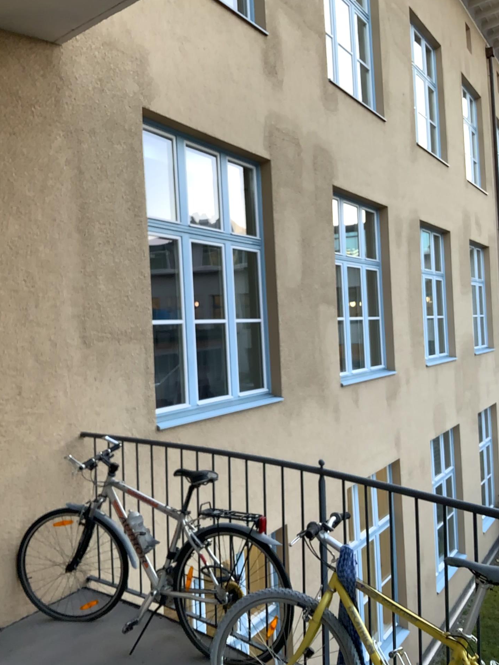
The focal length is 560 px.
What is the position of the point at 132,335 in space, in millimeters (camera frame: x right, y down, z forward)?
(-884, 19, 4259)

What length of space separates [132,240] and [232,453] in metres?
2.13

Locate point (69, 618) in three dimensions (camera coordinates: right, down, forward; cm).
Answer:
(-105, 168, 333)

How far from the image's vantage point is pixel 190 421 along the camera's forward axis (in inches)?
193

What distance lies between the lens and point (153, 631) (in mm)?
3143

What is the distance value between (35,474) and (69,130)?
7.43ft

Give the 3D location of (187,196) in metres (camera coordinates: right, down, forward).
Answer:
(-0.55, -1.21, 4.98)

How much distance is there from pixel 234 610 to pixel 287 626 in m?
0.28

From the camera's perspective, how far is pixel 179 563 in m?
3.06

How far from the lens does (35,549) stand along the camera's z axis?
352 cm

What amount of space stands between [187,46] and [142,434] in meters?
3.27

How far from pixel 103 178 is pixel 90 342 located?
120 cm

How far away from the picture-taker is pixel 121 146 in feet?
13.8

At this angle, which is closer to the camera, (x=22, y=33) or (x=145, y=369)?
(x=22, y=33)

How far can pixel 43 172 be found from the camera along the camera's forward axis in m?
3.60

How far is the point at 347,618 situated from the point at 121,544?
156cm

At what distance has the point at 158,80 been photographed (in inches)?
178

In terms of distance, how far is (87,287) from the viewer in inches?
153

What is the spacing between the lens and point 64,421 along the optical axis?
3.69 meters
